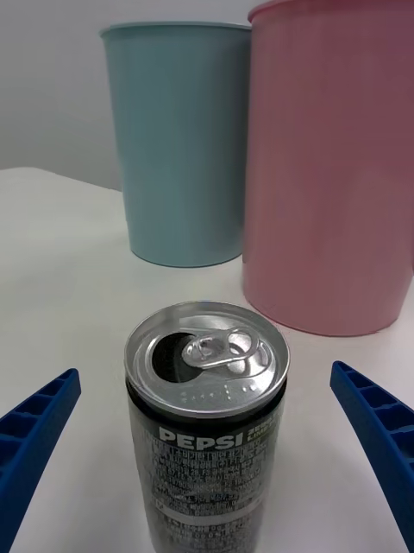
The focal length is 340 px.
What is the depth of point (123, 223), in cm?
49.7
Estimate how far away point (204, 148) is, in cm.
31.3
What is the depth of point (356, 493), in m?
0.167
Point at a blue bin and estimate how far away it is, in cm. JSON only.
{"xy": [181, 139], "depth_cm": 30.8}
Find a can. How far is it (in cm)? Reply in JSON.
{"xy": [208, 415], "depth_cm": 8.9}
